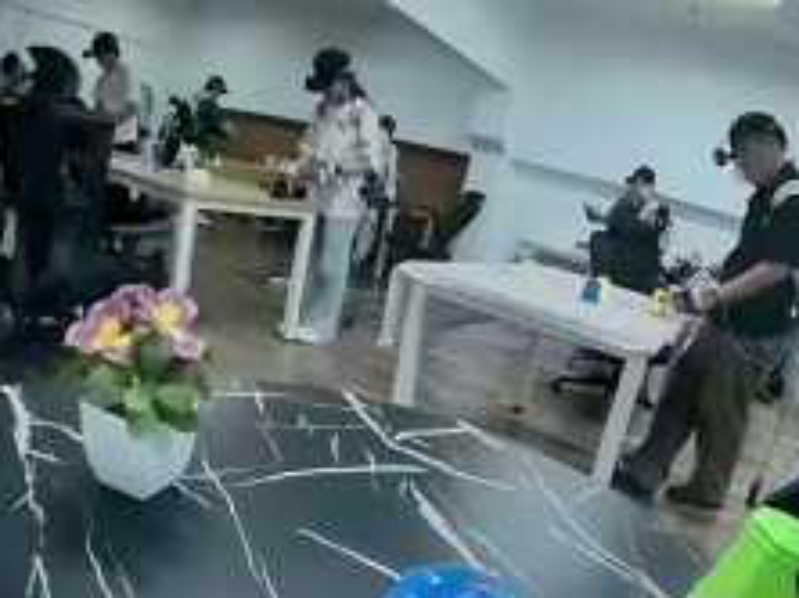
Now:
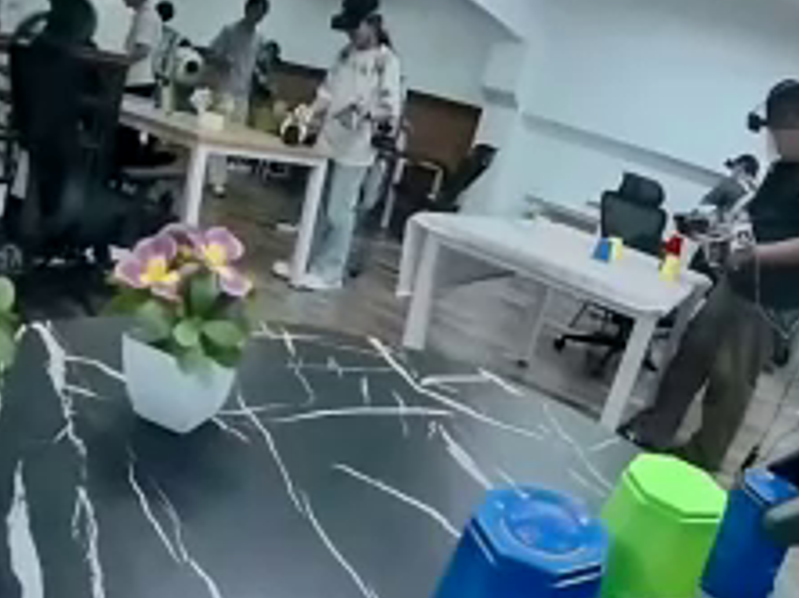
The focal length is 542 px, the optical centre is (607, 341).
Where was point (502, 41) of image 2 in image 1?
[487, 89]
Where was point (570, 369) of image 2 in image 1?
[567, 411]
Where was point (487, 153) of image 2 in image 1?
[477, 199]
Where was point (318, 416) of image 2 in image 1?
[284, 477]
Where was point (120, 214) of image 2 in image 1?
[109, 271]
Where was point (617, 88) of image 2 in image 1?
[602, 129]
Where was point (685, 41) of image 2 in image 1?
[666, 79]
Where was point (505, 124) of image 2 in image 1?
[493, 170]
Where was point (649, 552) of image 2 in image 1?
out of view
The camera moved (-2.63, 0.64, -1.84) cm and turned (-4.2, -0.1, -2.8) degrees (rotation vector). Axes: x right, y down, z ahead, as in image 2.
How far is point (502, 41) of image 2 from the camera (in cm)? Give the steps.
Same point in image 1: (487, 89)
Lens distortion: too large to triangulate
Depth by eye ≈ 453.7 cm
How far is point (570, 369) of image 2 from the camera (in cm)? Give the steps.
Same point in image 1: (567, 411)
Lens distortion: small
Corrected for the turn = (567, 411) rotated by (4.2, 0.1, 2.8) degrees = (566, 369)
Disparity in x = 566 - 570 = -4 px, too small to triangulate
Depth by eye ≈ 300.8 cm
